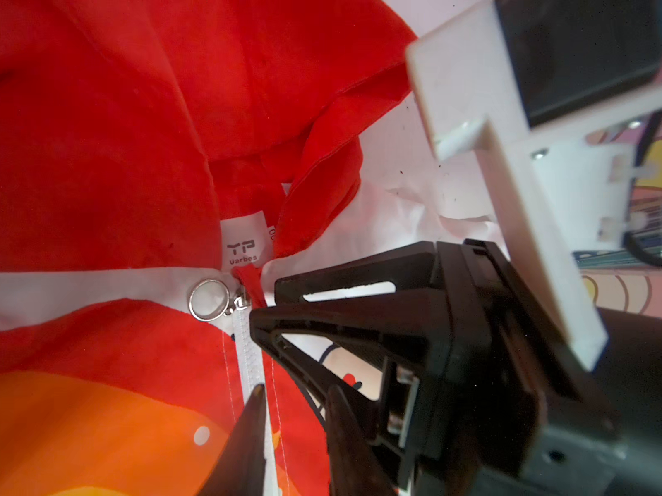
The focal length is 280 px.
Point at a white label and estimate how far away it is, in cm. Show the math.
Pixel: (246, 231)
Edge pixels: (222, 244), (271, 237)
Size in pixels = √((271 − 222)² + (244 − 237)²) = 49 px
True size ≈ 3.0 cm
Distance from the camera = focal length × true size / size in pixels = 280 × 3.0 / 49 = 17.1 cm
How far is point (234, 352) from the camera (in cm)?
15.6
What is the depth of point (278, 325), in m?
0.132
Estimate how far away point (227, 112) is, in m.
0.157
